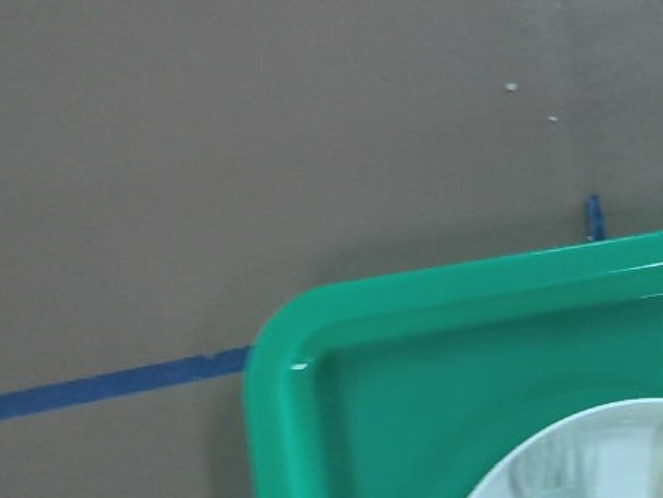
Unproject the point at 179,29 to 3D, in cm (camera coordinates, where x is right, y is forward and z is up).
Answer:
(-6.5, 31.3, 9.4)

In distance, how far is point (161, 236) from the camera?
30.2 cm

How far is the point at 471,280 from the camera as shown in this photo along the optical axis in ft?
0.91

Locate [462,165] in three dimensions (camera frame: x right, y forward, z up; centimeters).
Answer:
(5.8, 31.1, 3.7)

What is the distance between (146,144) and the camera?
0.31m

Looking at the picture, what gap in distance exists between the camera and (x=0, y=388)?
29.2 centimetres

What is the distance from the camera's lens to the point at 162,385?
294 mm

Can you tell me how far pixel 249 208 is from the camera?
0.30 m

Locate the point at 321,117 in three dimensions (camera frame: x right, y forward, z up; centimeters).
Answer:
(-0.4, 31.1, 5.7)

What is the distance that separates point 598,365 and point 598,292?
3.3cm

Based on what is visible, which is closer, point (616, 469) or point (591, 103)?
point (616, 469)

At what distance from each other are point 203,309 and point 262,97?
0.311 ft

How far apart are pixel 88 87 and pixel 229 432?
0.516 feet

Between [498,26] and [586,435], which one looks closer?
[586,435]

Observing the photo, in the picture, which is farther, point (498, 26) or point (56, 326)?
point (498, 26)

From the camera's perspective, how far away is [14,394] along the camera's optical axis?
0.29 m

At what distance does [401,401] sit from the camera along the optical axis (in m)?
0.29

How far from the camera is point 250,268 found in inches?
11.88

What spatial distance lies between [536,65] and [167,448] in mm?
233

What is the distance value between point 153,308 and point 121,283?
17mm

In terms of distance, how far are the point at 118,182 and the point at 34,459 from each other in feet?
0.39
